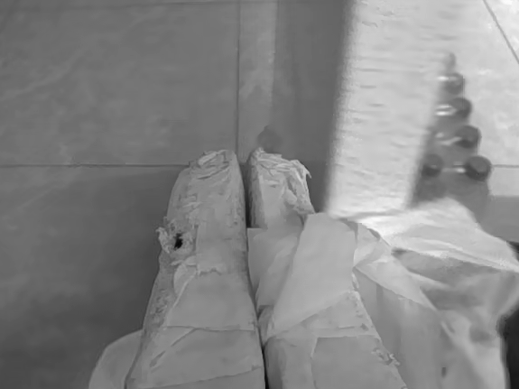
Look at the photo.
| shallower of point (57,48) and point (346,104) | point (346,104) |
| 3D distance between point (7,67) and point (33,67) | 0.06 m |
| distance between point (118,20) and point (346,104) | 1.32 m |
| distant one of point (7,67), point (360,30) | point (7,67) |
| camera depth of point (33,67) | 1.31 m |
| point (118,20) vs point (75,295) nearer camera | point (75,295) |
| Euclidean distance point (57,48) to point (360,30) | 1.28 m |
